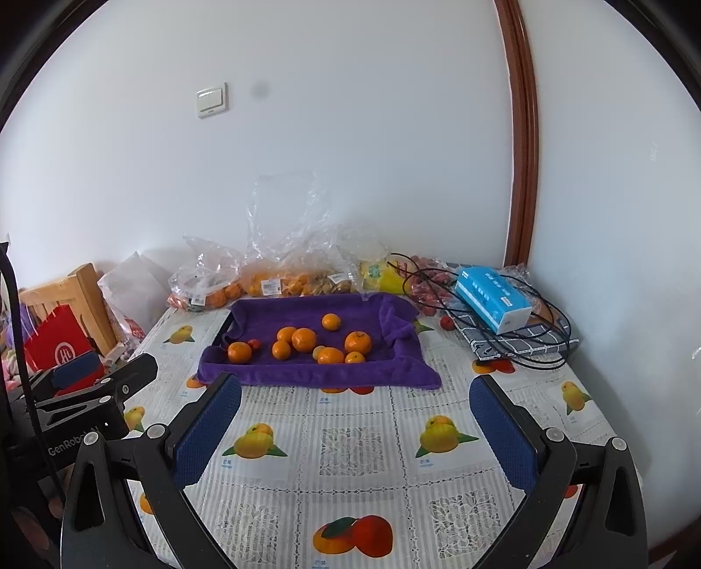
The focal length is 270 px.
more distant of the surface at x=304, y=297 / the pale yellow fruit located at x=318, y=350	the surface at x=304, y=297
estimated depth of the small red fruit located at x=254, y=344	45.4 centimetres
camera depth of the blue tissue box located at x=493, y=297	45.7 centimetres
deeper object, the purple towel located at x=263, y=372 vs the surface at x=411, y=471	the purple towel located at x=263, y=372
